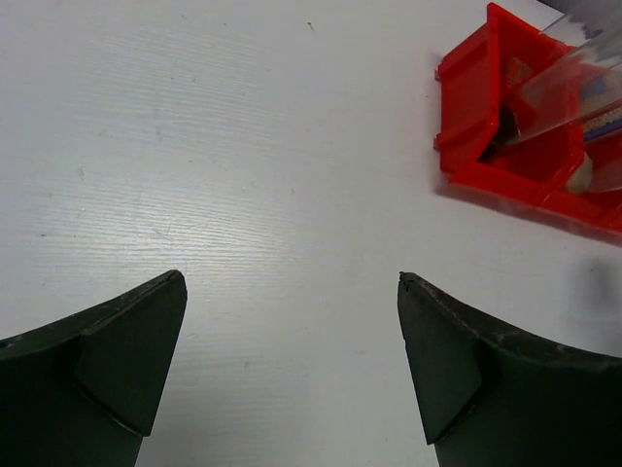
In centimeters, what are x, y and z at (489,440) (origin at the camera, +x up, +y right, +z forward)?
(-4.1, 3.7, 7.6)

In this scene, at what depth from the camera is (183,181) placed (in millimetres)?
303

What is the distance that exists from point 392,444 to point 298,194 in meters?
0.234

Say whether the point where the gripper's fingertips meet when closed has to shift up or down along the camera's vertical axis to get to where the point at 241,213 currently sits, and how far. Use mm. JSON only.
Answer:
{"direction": "up", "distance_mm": 36}

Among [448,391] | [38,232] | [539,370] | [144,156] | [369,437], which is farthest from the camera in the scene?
[369,437]

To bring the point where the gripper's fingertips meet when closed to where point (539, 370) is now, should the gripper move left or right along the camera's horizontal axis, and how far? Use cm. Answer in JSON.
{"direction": "right", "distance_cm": 4.2}

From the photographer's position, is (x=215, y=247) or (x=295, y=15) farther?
(x=295, y=15)

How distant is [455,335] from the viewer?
0.300ft

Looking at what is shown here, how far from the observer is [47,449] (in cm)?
7.4

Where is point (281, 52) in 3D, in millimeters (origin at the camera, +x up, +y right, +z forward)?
(176, -21, 362)

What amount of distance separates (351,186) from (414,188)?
2.99 inches

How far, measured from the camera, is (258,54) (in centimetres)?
35.2

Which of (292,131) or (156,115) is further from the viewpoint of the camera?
(292,131)

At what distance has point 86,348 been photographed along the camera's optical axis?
83 mm

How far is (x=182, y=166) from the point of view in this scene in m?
0.305

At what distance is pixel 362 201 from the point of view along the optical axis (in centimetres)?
36.7

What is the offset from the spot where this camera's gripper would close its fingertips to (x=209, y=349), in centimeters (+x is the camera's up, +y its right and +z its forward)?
(-6.8, -6.6, 13.8)

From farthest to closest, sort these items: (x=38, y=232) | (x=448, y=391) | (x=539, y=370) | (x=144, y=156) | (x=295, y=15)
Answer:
(x=295, y=15)
(x=144, y=156)
(x=38, y=232)
(x=448, y=391)
(x=539, y=370)

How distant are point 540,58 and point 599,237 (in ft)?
0.840

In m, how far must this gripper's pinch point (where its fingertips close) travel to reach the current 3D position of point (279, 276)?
0.172

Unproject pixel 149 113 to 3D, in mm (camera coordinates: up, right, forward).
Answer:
(99, -123, 302)

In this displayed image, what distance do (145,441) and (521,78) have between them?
49.5 centimetres

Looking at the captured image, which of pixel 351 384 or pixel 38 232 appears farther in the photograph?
pixel 351 384

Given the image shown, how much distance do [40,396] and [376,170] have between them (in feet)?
1.141

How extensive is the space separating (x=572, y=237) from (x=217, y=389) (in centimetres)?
47.2

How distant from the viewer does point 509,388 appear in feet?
0.221

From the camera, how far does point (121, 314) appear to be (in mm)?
99
